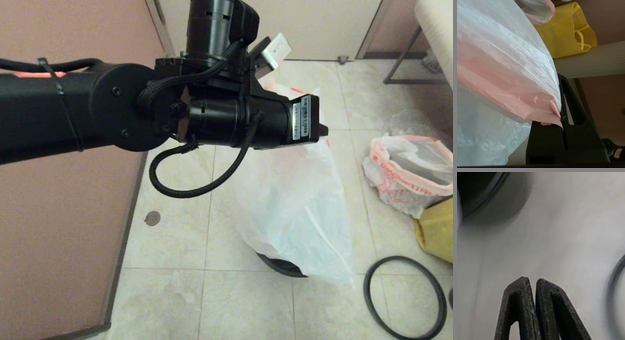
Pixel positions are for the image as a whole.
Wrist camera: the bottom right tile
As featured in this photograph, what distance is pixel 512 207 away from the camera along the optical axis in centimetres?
67.8

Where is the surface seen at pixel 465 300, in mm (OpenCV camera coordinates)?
(-144, 84, 684)

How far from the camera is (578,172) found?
664 millimetres

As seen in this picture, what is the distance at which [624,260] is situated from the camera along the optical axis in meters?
0.65

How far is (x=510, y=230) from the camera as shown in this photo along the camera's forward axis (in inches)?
26.65

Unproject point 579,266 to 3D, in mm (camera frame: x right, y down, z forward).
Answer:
(65, 20, 662)

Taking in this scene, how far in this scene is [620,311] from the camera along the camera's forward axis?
0.65m

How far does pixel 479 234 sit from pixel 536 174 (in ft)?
0.48

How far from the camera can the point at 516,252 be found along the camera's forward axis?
675 millimetres

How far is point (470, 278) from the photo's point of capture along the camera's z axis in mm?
685

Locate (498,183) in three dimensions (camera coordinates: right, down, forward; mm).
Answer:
(-48, -79, 414)

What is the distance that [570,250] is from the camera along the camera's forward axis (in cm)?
66.4

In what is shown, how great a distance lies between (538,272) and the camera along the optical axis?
2.203ft
